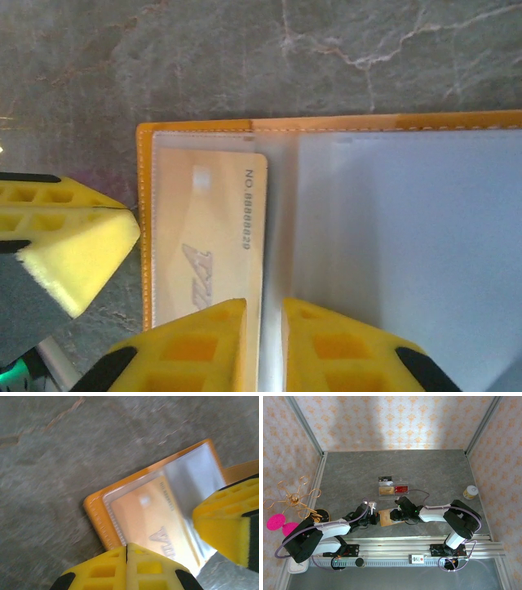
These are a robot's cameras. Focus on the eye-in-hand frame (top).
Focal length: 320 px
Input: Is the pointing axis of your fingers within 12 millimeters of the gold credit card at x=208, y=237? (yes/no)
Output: no
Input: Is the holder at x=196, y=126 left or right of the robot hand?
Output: left
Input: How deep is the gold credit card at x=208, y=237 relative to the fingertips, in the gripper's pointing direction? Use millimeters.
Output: 25
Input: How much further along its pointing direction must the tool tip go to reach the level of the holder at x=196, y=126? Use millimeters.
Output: 48
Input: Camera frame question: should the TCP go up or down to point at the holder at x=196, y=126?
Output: up
